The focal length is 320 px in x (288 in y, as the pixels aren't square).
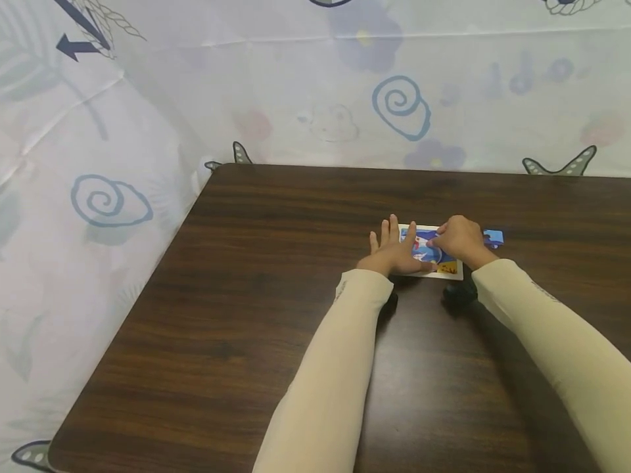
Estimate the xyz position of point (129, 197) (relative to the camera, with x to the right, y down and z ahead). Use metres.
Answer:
(-0.295, -0.069, 0.538)

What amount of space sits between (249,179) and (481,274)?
1.707 feet

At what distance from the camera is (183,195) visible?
2.101 ft

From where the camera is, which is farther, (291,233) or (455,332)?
(291,233)

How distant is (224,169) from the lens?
0.743 metres

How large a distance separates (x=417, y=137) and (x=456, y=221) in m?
0.226

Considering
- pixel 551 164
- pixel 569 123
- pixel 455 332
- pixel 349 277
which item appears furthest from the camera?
pixel 551 164

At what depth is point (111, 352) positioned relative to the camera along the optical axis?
498 mm

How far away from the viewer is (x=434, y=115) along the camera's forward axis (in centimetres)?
53.4

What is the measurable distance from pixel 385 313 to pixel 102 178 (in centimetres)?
46.7

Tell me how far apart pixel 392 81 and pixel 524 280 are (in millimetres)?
391

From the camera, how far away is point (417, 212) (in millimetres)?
562

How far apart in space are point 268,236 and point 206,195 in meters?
0.192

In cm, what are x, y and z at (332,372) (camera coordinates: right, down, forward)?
(1.5, 13.1, 27.3)

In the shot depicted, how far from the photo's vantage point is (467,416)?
367 millimetres

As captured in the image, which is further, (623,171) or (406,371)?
(623,171)

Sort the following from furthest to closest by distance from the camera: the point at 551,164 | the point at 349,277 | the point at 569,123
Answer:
the point at 551,164 → the point at 569,123 → the point at 349,277

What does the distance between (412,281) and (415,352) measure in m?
0.118

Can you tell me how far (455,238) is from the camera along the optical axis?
422mm

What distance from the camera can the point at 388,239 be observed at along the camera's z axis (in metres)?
0.514

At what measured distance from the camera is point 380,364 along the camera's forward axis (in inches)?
16.42

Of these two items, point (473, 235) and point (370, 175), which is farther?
point (370, 175)

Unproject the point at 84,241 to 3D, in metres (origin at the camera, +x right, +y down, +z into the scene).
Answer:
(-0.309, 0.007, 0.459)
